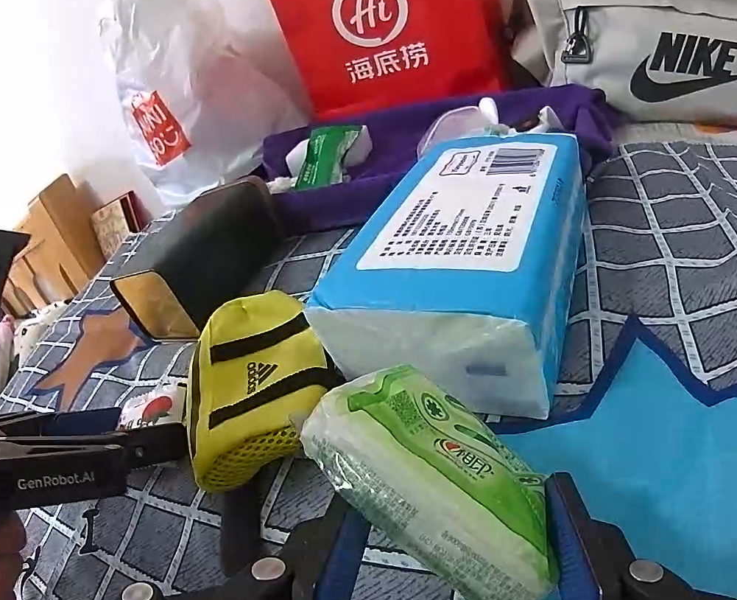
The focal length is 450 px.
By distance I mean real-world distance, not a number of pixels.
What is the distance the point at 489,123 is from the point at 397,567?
0.31m

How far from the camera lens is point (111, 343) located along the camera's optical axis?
363 mm

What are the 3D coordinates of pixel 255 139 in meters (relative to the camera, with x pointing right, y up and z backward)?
(-0.146, 0.200, -0.531)

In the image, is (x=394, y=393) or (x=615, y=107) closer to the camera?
(x=394, y=393)

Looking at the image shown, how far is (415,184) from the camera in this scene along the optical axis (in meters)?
0.23

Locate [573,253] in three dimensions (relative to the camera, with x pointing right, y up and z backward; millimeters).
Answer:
(98, 25, -204)

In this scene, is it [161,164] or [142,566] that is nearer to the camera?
[142,566]

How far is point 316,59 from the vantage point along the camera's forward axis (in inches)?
19.12

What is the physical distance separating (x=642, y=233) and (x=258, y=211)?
0.27 meters

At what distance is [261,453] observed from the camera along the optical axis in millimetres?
172

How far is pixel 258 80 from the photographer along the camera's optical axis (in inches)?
20.39

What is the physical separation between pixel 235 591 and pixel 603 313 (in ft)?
0.61

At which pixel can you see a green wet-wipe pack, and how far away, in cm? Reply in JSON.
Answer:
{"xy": [434, 493], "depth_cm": 8.7}

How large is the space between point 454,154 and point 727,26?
0.34m

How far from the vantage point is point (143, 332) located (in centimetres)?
33.4

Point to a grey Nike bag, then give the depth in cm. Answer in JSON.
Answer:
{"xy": [677, 50], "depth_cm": 30.8}

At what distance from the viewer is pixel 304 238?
36.2cm

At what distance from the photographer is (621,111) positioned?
375mm

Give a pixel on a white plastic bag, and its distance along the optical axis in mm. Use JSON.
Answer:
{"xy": [177, 80], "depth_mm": 456}

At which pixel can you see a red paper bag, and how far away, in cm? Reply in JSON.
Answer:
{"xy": [382, 42], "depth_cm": 44.4}

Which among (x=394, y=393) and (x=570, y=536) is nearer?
(x=570, y=536)
